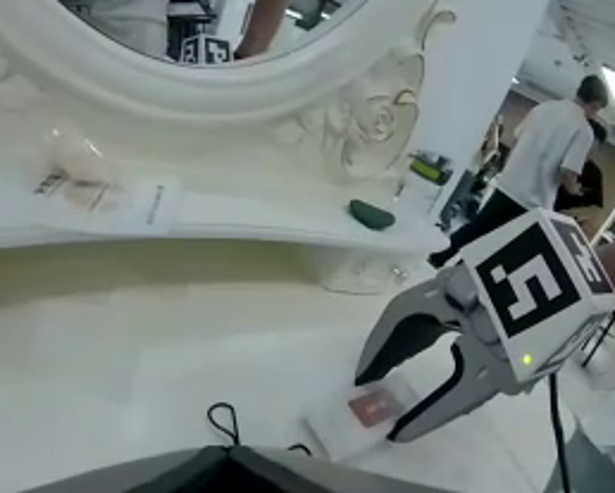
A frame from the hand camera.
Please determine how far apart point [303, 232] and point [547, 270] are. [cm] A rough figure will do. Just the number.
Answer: 20
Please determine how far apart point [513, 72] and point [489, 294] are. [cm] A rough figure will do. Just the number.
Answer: 62
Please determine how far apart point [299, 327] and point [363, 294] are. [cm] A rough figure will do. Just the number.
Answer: 14
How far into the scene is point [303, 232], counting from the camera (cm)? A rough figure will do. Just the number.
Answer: 34
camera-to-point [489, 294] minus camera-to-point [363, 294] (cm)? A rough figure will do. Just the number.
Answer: -25
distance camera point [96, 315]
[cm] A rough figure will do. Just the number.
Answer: 26
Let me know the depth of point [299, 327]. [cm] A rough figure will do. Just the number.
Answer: 36
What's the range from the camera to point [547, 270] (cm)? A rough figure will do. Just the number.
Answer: 20
